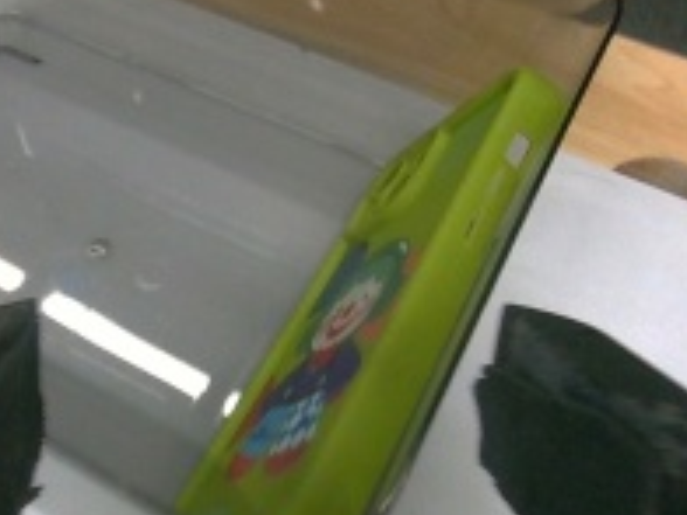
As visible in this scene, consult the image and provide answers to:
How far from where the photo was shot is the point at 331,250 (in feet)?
0.852

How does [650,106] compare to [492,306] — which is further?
[650,106]

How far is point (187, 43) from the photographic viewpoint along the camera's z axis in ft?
1.010

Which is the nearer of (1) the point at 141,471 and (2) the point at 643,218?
(1) the point at 141,471

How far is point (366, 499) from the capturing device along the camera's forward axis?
142mm

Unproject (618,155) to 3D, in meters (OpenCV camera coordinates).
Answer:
(0.105, -0.039, 0.332)

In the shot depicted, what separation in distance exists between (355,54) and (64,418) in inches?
6.35

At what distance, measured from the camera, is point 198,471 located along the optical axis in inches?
8.33

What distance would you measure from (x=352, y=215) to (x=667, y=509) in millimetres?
203

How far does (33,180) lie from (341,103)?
0.119 meters

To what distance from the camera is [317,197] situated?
27.6 cm

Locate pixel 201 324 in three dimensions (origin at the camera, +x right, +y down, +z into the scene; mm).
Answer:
(-46, 21, 243)

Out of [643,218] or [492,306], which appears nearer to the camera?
[492,306]

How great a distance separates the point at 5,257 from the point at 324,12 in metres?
0.136

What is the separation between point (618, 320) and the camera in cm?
26.7

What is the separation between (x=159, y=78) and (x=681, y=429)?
0.260 metres

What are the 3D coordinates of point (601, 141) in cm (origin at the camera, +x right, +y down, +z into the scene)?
(9.9, -4.5, 33.5)

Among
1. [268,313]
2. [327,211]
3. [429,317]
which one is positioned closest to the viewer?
[429,317]

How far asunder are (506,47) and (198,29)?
0.124 metres

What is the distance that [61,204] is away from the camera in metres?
0.260

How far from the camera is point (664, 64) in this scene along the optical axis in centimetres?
36.5

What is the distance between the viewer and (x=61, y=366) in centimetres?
22.7

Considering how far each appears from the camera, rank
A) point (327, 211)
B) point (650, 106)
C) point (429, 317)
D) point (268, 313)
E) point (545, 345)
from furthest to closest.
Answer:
1. point (650, 106)
2. point (327, 211)
3. point (268, 313)
4. point (429, 317)
5. point (545, 345)
